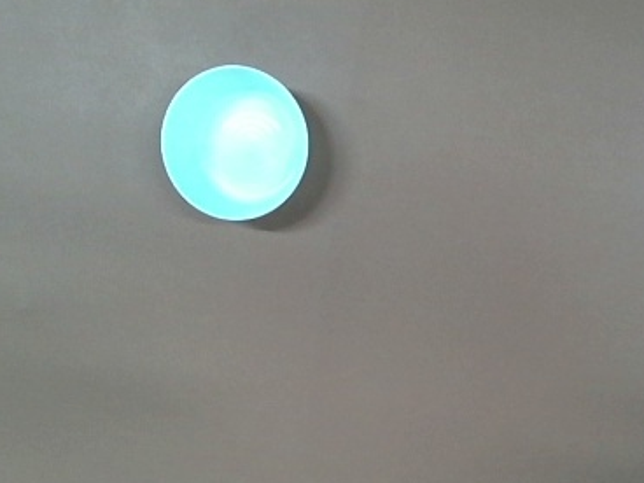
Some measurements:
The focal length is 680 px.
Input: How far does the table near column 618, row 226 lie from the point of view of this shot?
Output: Roughly 53.6 cm from the viewpoint.
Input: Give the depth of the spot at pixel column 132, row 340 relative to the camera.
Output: Its depth is about 62.9 cm.
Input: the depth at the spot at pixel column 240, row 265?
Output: I'd estimate 60.4 cm.
